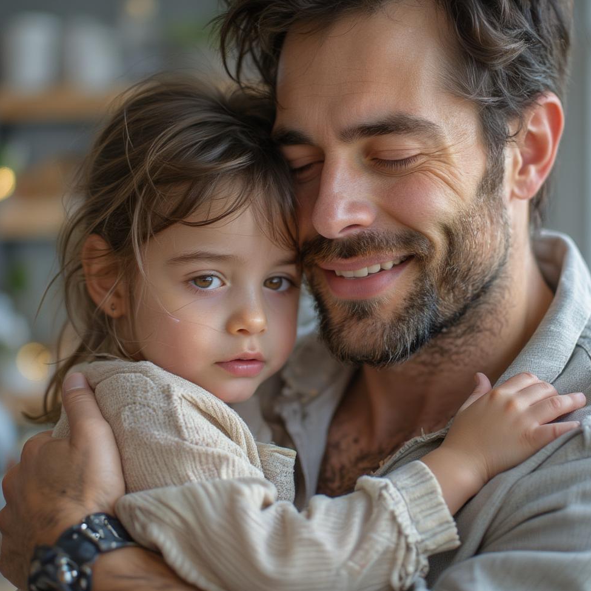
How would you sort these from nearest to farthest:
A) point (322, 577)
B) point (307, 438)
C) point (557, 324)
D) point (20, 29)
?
point (322, 577) < point (557, 324) < point (307, 438) < point (20, 29)

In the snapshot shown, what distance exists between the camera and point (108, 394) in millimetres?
1291

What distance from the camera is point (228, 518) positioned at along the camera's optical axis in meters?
1.06

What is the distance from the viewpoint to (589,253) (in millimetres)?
3996

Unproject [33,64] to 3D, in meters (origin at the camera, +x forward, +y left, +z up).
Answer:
(3.95, 1.35, 1.19)

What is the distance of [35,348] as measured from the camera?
394cm

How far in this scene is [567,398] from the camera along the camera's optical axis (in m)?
1.22

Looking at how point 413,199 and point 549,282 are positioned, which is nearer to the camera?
point 413,199

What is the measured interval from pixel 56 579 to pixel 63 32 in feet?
11.5

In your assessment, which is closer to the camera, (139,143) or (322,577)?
(322,577)

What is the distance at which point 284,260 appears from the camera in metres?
1.47

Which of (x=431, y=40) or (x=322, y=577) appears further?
(x=431, y=40)

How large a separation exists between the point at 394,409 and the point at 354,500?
60 cm

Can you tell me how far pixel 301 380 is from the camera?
1759mm

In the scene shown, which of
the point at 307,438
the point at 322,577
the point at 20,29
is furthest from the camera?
the point at 20,29

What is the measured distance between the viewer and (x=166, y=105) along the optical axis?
1.54 metres

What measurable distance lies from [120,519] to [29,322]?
3.40 m

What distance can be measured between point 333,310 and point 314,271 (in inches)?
3.6

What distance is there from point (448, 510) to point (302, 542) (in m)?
0.22

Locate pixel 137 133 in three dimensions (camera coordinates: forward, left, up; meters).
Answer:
(1.52, 0.31, 0.32)

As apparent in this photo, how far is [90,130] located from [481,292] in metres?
1.03

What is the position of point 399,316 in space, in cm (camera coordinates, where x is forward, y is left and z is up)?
(149, -20, -4)

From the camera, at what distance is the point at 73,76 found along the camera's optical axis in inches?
154
